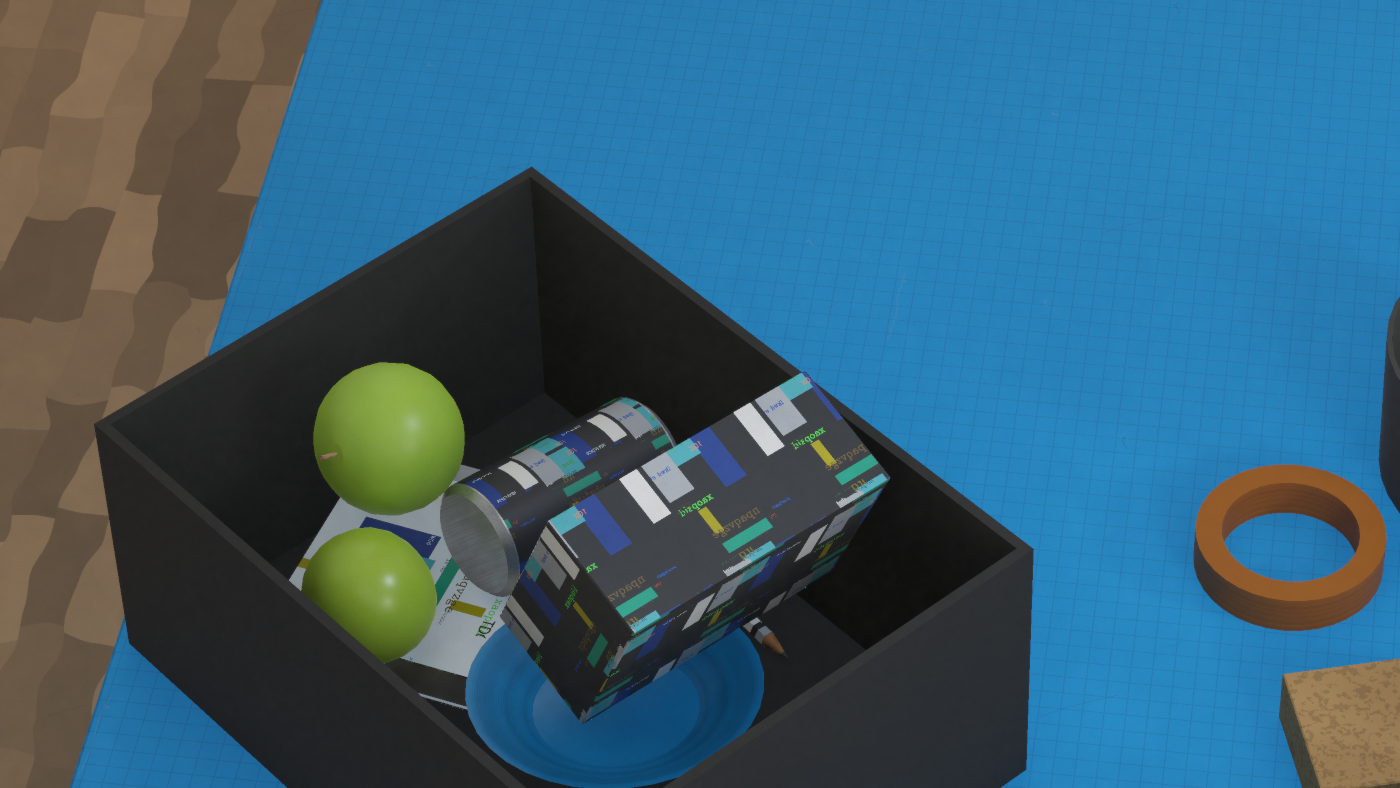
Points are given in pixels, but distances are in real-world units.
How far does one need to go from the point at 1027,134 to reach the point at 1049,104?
0.103 ft

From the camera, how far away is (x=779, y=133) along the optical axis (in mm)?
2936

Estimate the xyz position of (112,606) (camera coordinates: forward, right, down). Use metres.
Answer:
(3.632, -0.445, 0.161)

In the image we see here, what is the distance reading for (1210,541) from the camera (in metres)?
2.646

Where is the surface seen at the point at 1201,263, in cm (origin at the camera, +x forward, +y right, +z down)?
(284.3, 29.7, -7.7)

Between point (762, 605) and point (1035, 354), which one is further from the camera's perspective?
point (1035, 354)

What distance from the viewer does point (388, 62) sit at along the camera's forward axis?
9.822 feet

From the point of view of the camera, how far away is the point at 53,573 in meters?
3.658

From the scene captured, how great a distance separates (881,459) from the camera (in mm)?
2508

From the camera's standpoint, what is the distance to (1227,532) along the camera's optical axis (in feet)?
8.789

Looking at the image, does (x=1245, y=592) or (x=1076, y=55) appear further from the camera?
(x=1076, y=55)

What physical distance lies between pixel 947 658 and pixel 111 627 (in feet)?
4.280

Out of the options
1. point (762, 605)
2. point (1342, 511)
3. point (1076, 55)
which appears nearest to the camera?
point (762, 605)

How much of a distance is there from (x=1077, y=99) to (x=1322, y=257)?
0.201 metres

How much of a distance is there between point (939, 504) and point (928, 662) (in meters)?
0.094

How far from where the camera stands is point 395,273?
2622mm

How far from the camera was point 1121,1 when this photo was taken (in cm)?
301.8
